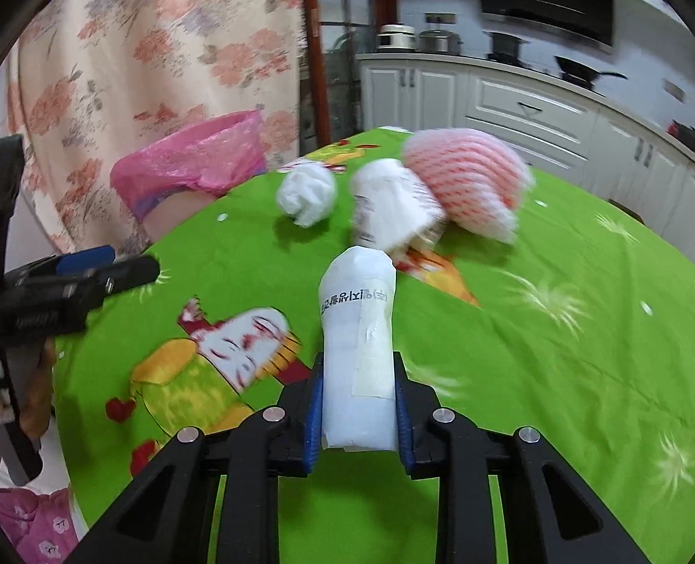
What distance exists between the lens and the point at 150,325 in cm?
17.9

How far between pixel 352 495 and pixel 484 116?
1.716 m

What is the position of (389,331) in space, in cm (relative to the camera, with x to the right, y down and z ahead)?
(1.7, 2.0, 11.2)

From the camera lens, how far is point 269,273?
0.201 m

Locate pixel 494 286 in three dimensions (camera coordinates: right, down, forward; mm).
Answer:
(98, 2, 171)

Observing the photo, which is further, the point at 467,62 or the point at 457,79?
the point at 457,79

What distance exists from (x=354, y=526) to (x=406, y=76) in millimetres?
1935

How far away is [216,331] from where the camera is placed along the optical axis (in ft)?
0.555

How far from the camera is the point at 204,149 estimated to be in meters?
0.267

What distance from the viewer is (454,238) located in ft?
0.687

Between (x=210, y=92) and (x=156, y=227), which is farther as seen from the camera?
(x=210, y=92)

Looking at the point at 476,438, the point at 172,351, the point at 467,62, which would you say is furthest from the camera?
the point at 467,62

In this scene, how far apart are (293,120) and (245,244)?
1.858 ft

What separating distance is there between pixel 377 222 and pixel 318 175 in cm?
8.7

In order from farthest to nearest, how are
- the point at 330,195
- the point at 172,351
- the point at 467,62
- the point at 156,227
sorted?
the point at 467,62 > the point at 156,227 > the point at 330,195 > the point at 172,351

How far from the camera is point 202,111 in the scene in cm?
43.8

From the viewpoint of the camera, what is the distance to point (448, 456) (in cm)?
5.8

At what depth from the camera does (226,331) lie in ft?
0.552

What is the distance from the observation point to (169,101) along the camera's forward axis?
0.380 metres

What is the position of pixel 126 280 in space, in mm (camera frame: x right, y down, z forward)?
(-121, -2, 120)

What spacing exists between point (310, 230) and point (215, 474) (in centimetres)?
19.7

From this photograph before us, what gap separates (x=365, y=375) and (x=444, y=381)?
59mm

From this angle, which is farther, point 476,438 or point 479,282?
point 479,282
